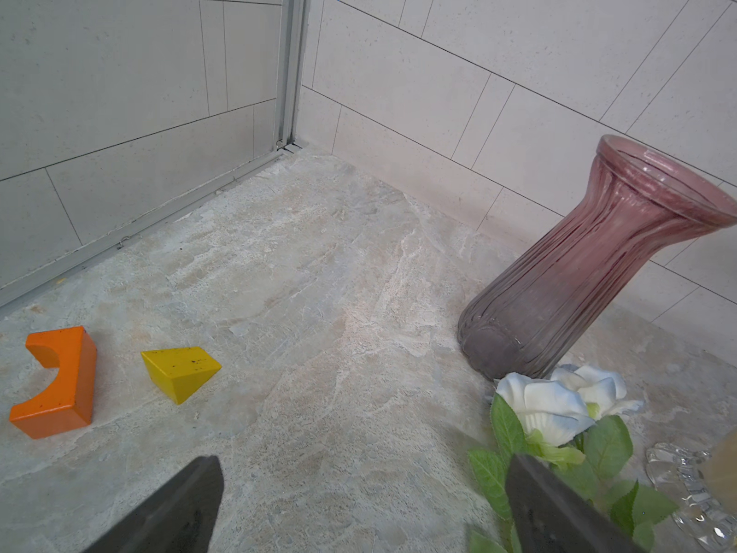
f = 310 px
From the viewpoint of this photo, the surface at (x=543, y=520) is 7.3 cm away.
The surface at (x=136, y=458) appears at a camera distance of 19.9 cm.
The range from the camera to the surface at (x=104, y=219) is 35.1 cm.
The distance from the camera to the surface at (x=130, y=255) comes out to 30.1 cm.
